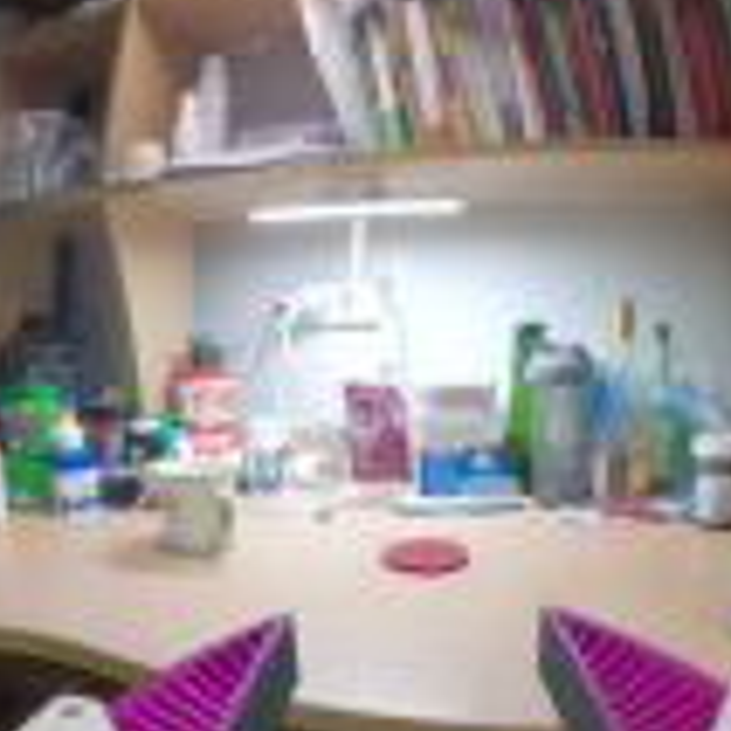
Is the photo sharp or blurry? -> The photo is blurry, with little fine detail visible.
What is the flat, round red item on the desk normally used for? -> It looks like a coaster, which is used to protect a surface from a cup or glass.
How far does the red round coaster located at (x=424, y=555) lie from the point of view of this shot? -> It's 59.8 cm away.
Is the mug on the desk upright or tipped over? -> Upright
